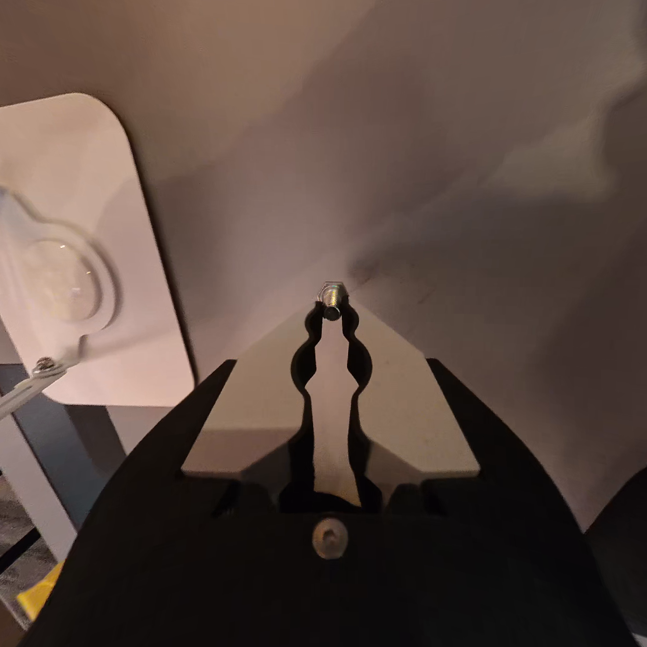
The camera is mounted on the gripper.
How far does the point at [175, 270] lie from the point of view of this shot? 22.3 cm.
Can you tell how far the point at [550, 296] is from the camera? 17.9 cm.
What's the depth to the point at [492, 133]? 16.0 cm.
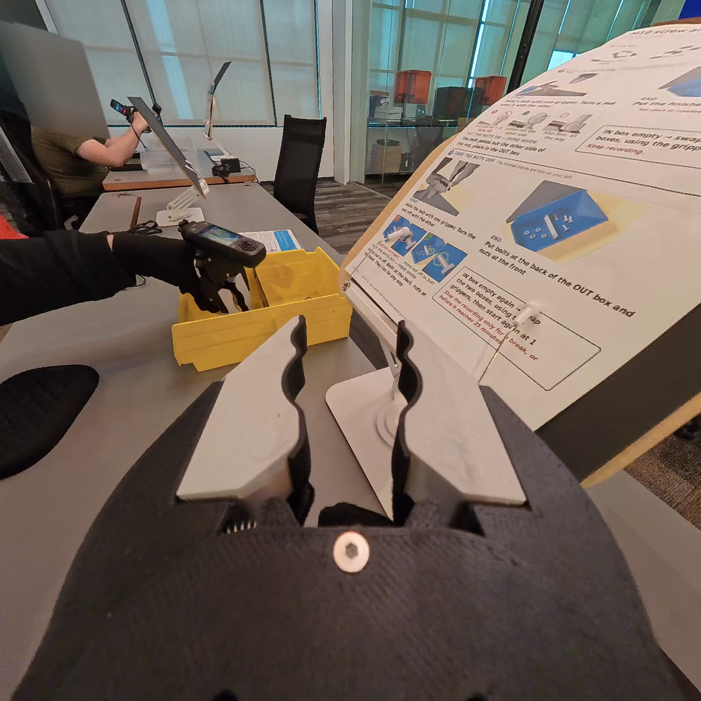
How far does the point at [213, 500] lie from the point of view of this shot? 6.1 cm.
Can you tell how far the point at [564, 126] is from the camera? 25.7 cm.
What's the depth to the point at [507, 47]? 459.1 cm.
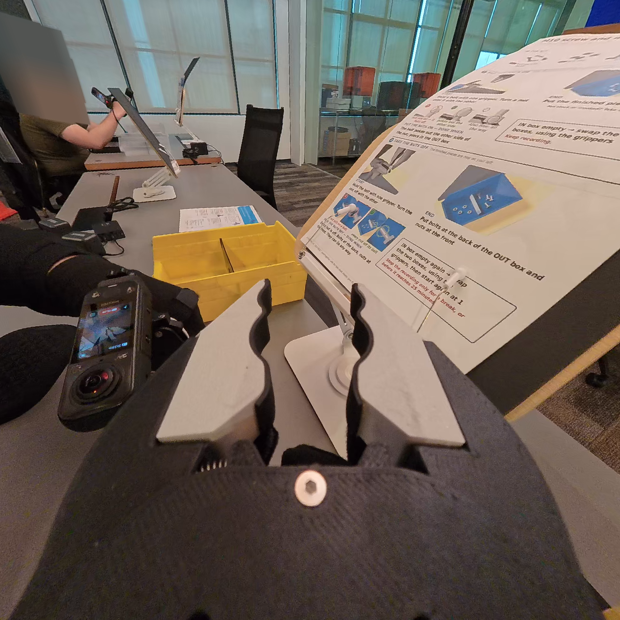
How far does the point at [223, 202] lie from the point of view of this shot? 110.8 cm.
Can you tell how far the point at [54, 421] is from the camera? 34.2 cm.
What's the depth to the point at [395, 453]? 6.5 cm.
